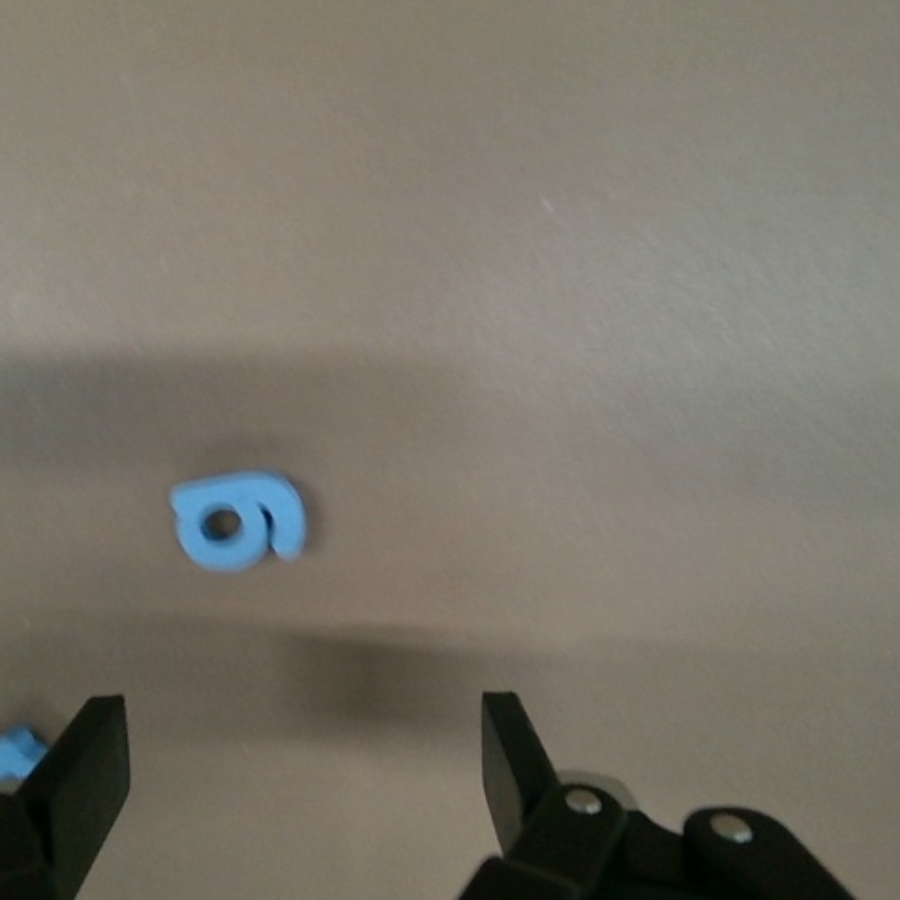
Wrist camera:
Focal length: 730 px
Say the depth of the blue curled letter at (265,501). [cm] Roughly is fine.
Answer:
Its depth is about 19 cm.
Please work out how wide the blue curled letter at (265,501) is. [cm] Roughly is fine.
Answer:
About 3 cm, judging by the image.
